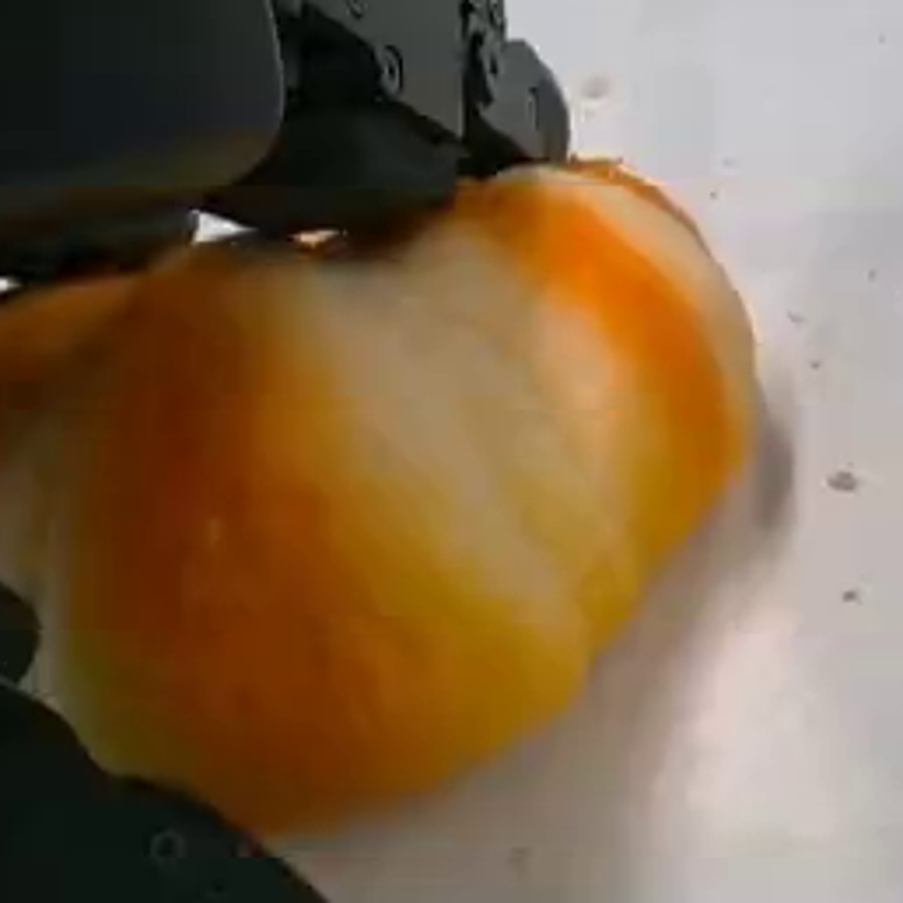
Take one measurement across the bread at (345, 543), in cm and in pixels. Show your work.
Physical size: about 5.8 cm
Edge pixels: (259, 242), (418, 797)
Size in pixels = sqrt((418 - 259)^2 + (797 - 242)^2) = 577 px
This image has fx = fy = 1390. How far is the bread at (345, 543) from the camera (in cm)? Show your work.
Depth = focal length * physical size / size in pixels = 1390 * 5.8 / 577 = 14.0 cm
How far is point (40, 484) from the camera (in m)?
0.140
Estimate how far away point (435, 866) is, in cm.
14.7
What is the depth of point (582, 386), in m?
0.143
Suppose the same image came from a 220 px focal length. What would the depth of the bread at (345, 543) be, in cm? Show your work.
Depth = focal length * physical size / size in pixels = 220 * 5.8 / 577 = 2.2 cm
